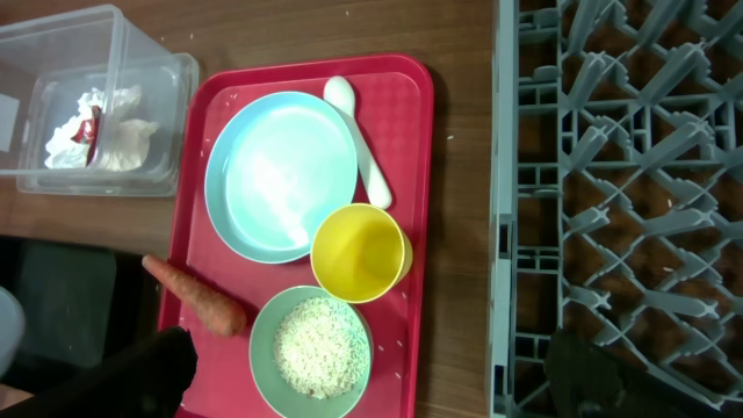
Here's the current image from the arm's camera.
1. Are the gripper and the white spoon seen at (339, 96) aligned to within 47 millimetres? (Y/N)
Y
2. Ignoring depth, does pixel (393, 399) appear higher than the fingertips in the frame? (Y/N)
N
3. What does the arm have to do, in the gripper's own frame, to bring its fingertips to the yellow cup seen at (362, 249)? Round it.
left by 1 centimetre, down by 11 centimetres, forward by 24 centimetres
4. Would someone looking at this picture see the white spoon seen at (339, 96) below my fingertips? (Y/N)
N
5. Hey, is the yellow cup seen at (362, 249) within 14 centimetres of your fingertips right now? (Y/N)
N
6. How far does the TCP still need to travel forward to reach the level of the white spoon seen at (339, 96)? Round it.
34 centimetres
